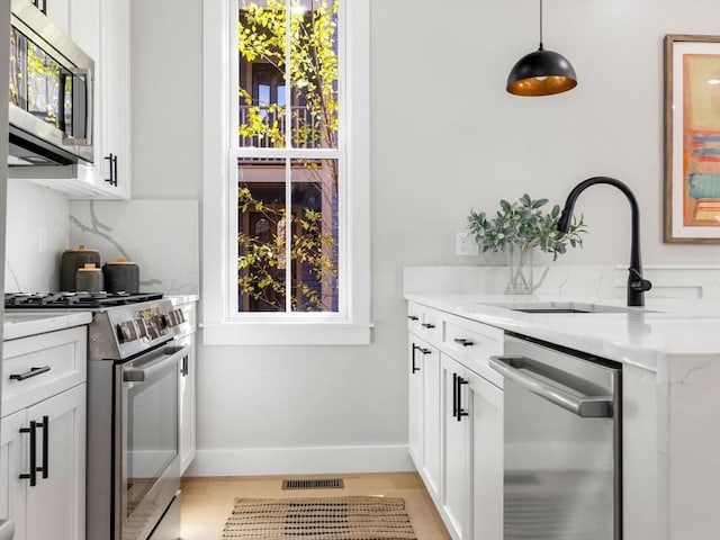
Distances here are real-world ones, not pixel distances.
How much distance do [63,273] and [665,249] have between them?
2925 mm

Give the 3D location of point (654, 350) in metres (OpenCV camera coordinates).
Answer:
(0.37, 0.10, 0.77)

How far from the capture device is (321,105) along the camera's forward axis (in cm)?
317

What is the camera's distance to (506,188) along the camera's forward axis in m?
3.11

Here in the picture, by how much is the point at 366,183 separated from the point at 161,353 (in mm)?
1382

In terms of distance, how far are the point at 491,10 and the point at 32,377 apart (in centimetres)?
271

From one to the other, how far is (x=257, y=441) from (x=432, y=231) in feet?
4.48

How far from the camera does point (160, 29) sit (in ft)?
9.79

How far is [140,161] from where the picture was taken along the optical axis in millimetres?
2982

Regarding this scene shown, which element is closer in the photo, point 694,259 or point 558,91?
point 558,91

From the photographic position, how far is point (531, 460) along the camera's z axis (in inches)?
50.0

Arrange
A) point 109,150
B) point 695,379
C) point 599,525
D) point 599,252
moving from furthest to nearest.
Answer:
point 599,252 → point 109,150 → point 599,525 → point 695,379

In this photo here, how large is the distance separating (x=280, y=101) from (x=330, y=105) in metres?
0.26

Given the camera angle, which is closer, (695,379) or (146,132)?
(695,379)

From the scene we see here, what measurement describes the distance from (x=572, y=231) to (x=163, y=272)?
77.2 inches

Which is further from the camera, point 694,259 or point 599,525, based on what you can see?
point 694,259

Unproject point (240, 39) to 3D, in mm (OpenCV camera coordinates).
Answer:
(-614, -1179, 3131)

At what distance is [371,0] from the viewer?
3064 millimetres

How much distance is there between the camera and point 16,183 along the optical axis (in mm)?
2359

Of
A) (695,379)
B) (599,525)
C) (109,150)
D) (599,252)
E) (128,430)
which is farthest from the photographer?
(599,252)

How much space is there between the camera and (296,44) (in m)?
3.16

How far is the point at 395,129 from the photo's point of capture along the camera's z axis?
308 cm

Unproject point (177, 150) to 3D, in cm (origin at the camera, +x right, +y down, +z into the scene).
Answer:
(-90, -59, 300)
